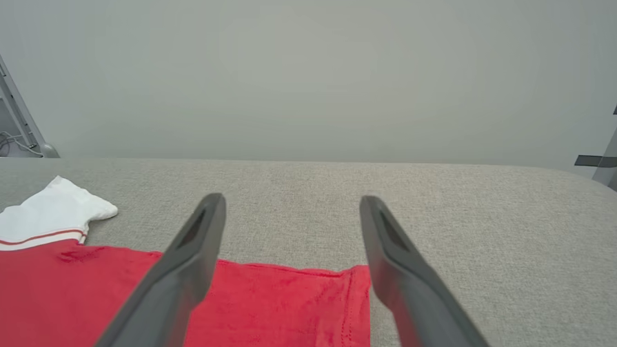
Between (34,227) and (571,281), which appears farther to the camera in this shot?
(34,227)

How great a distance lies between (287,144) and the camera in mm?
671

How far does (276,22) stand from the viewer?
54.2 centimetres

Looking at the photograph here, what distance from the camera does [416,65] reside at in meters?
0.542

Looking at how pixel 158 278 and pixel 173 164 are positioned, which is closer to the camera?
pixel 158 278

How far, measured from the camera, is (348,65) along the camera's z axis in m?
0.562

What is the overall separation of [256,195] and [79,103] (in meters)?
0.593

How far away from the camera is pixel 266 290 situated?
0.882 feet

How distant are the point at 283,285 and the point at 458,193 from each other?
23.0 cm

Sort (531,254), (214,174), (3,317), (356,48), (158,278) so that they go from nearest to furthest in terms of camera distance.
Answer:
(158,278) → (3,317) → (531,254) → (214,174) → (356,48)

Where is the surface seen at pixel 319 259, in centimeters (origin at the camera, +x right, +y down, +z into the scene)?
(0.9, 7.6, 30.0)

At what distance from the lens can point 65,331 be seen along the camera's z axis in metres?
0.240

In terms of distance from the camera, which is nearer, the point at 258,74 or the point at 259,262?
the point at 259,262

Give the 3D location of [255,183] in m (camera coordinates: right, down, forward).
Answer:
(-0.066, 0.012, 0.416)

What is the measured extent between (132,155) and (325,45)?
528mm

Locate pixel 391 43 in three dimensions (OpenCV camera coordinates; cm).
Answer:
(12.7, -20.0, 53.0)

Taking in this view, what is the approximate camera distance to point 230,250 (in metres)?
0.310

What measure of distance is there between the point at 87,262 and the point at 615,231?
0.504 m

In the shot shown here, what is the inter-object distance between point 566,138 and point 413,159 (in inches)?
9.23

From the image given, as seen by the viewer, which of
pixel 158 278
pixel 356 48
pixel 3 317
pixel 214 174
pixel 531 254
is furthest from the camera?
pixel 356 48

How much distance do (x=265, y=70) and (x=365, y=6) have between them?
192 mm

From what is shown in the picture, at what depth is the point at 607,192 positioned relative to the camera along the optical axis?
0.411 metres

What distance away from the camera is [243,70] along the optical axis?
1.967 ft
